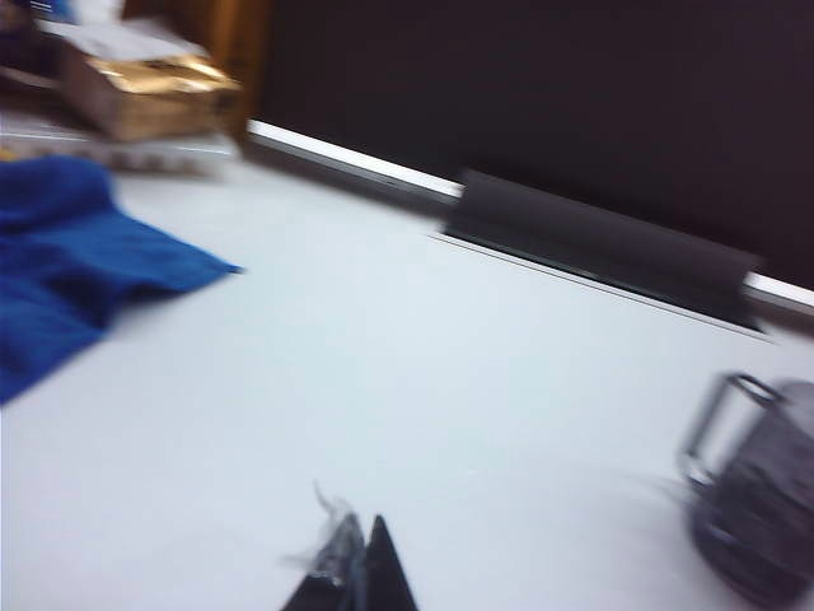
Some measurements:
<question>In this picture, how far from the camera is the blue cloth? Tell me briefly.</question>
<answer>Maybe 14.5 inches.</answer>
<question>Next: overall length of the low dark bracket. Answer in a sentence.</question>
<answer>I'd put the low dark bracket at 14.1 inches.</answer>
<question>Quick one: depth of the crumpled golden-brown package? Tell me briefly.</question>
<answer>About 21.4 inches from the camera.</answer>
